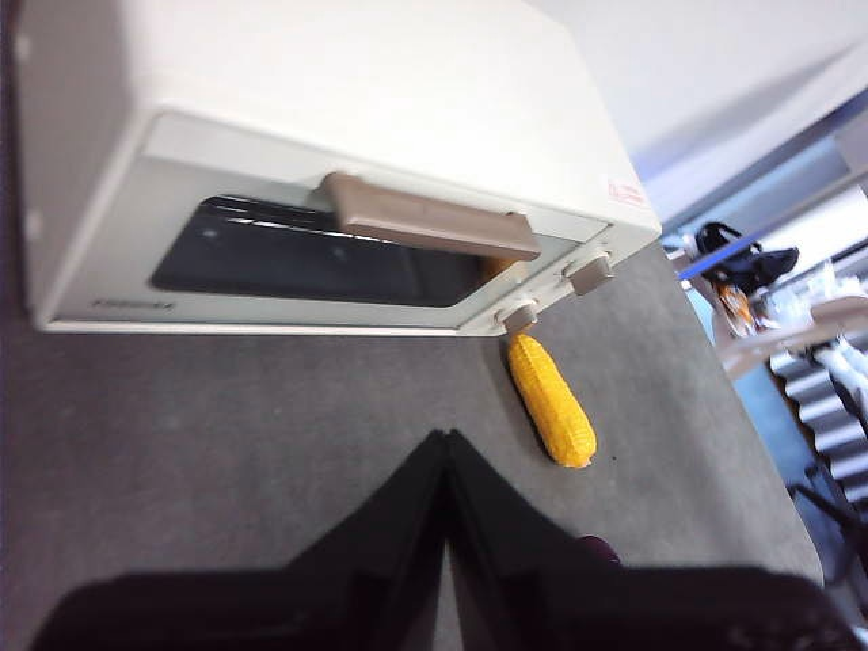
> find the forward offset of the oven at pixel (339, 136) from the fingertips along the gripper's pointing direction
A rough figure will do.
about 17 centimetres
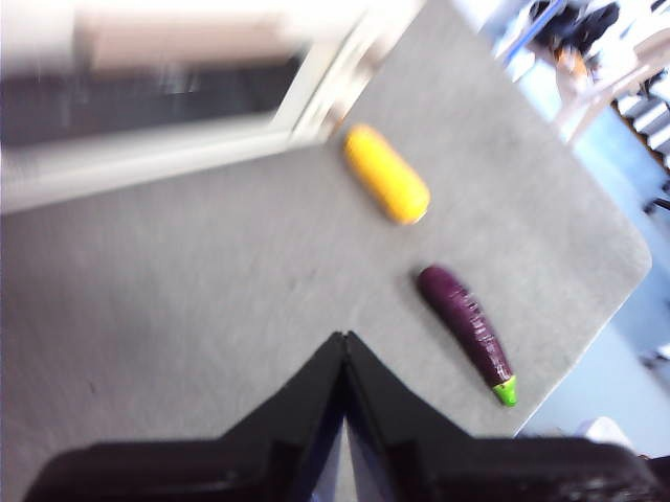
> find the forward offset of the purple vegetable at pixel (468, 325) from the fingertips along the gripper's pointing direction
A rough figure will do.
about 35 centimetres
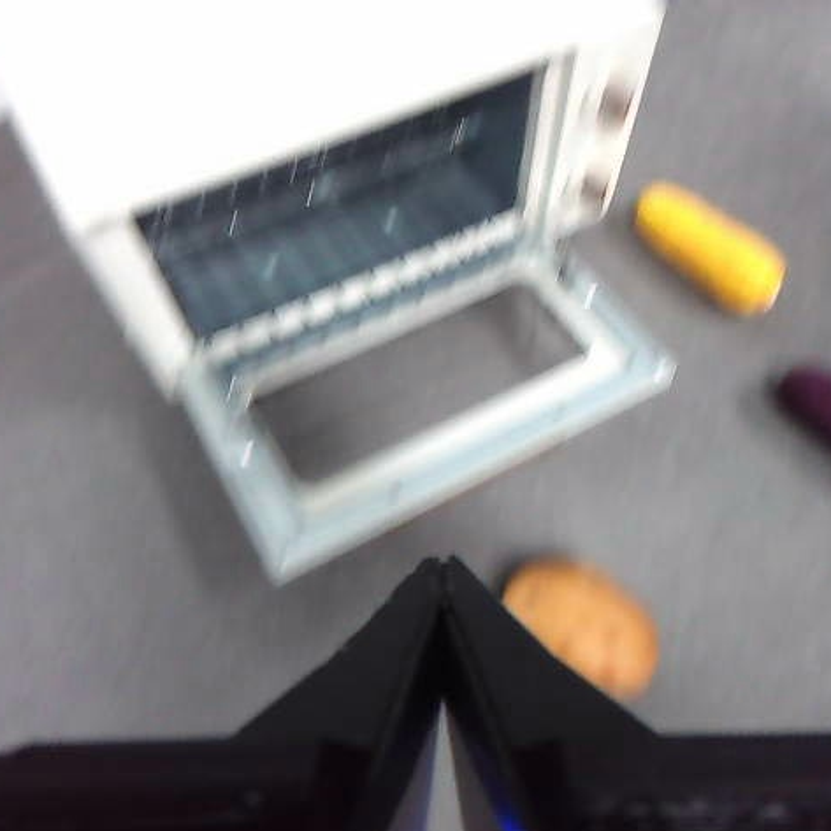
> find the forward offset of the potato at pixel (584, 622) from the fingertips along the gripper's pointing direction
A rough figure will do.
about 28 centimetres
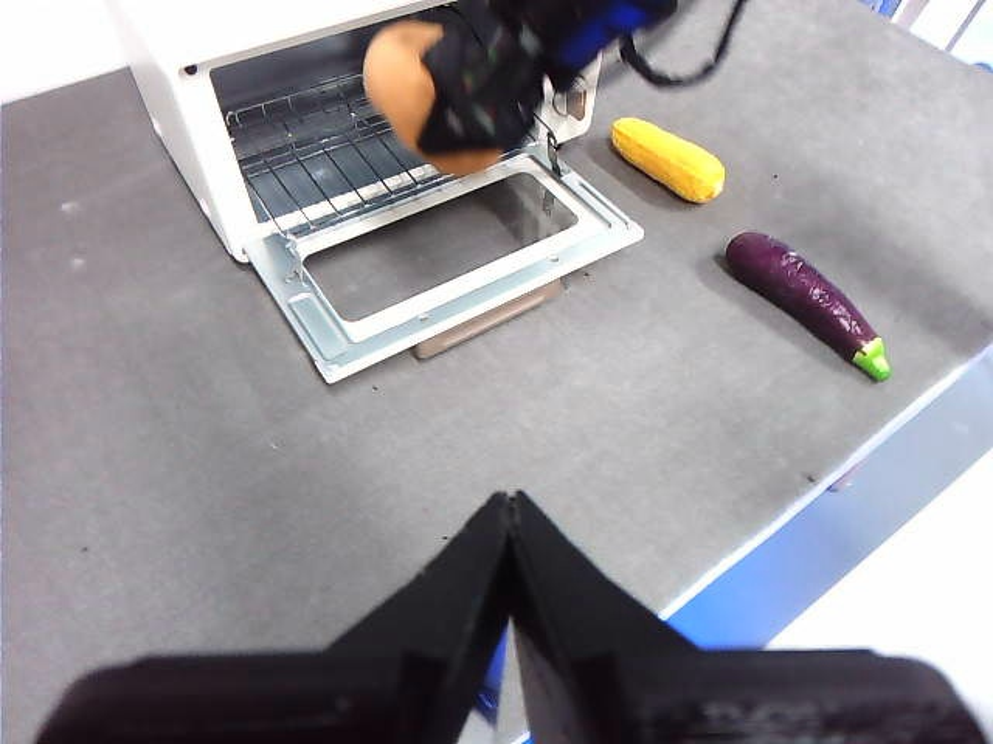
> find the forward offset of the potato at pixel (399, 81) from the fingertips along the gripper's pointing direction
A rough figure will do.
about 35 centimetres
